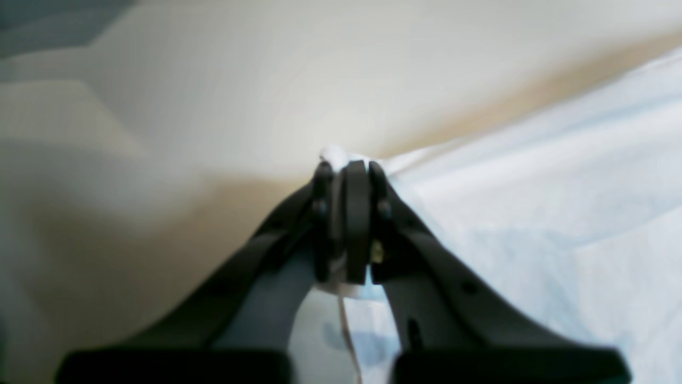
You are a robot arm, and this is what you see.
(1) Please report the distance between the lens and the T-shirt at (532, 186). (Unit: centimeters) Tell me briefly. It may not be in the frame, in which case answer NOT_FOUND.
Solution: It's roughly 15.5 cm from the lens.
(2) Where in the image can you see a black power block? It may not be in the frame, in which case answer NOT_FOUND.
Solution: NOT_FOUND
